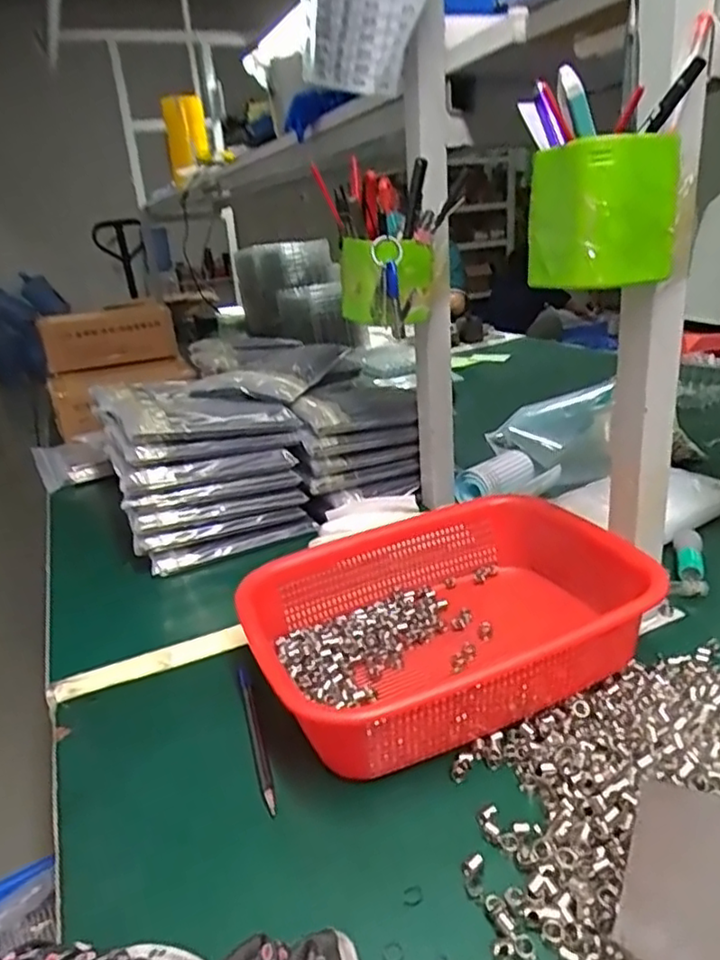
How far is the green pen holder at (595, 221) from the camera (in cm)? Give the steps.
Edge pixels: (604, 134), (604, 289)
Real span ≈ 9.6 cm
Span in pixels = 289 - 134 = 155 px
Focal length ≈ 650 px
Depth = focal length × real span / span in pixels = 650 × 9.6 / 155 = 40.3 cm
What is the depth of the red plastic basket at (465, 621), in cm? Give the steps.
Edge pixels: (274, 694), (648, 555)
Real span ≈ 30.2 cm
Span in pixels = √((648 - 274)² + (694 - 555)²) = 399 px
Depth = focal length × real span / span in pixels = 650 × 30.2 / 399 = 49.2 cm
